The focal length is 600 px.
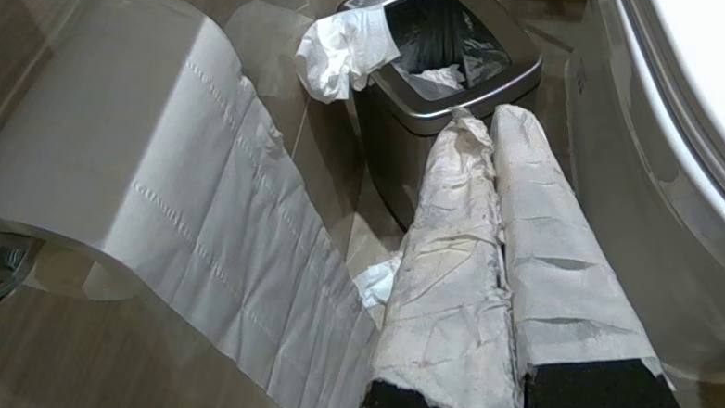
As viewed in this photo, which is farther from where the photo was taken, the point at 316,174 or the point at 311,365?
the point at 316,174

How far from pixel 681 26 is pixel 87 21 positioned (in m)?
0.389

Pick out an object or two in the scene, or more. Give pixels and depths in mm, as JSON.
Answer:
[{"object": "wall-mounted paper roll", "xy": [114, 130], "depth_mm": 209}]

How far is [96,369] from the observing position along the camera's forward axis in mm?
343

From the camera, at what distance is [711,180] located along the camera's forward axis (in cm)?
37.9

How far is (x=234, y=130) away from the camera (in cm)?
26.2

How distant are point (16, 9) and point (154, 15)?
0.079 m

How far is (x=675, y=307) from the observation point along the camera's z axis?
0.619 metres

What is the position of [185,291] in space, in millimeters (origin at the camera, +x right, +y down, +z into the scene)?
(-66, 32, 237)

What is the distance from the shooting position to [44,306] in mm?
300

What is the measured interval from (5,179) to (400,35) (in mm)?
630

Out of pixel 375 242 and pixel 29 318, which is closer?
pixel 29 318

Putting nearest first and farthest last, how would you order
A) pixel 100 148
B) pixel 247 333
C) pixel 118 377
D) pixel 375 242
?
1. pixel 100 148
2. pixel 247 333
3. pixel 118 377
4. pixel 375 242

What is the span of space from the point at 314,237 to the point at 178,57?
15.4cm

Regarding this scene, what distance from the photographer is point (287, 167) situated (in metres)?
0.312

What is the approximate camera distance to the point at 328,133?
75.3cm

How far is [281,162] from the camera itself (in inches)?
12.00

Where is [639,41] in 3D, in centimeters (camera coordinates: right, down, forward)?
(22.4, -13.2, 45.9)
